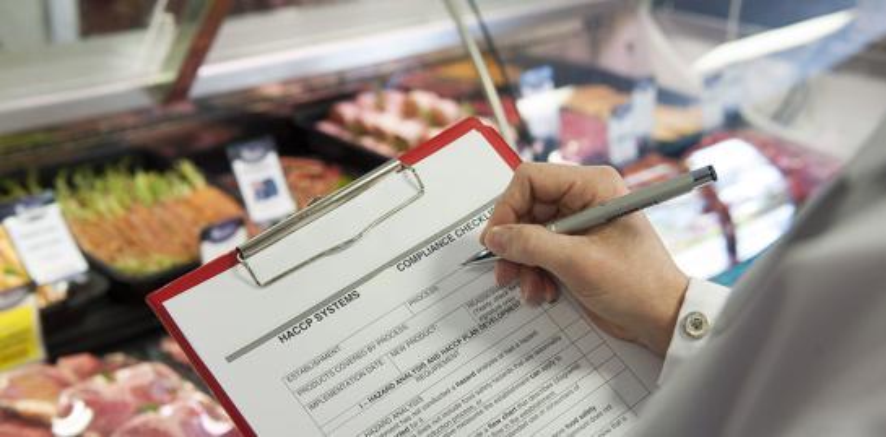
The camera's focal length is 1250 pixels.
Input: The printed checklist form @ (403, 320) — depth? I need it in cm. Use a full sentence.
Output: The estimated depth of the printed checklist form @ (403, 320) from the camera is 69.5 cm.
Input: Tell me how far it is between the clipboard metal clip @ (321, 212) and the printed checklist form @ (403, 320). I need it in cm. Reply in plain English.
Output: Straight-line distance, the clipboard metal clip @ (321, 212) to the printed checklist form @ (403, 320): 8.0 cm.
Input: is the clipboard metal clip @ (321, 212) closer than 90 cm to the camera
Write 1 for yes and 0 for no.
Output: 1
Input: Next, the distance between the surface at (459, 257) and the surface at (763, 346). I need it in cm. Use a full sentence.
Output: The surface at (459, 257) and the surface at (763, 346) are 25.2 cm apart.
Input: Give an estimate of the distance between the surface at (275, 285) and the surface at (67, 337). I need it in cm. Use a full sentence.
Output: A string stretched from the surface at (275, 285) to the surface at (67, 337) would measure 33.8 cm.
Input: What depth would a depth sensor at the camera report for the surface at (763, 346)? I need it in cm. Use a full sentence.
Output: The range from the camera to the surface at (763, 346) is 49.6 cm.
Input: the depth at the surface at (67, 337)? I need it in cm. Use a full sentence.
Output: The range from the camera to the surface at (67, 337) is 96.2 cm.
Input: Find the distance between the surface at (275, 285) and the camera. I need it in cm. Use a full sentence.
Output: In this image, the depth of the surface at (275, 285) is roughly 69.3 cm.
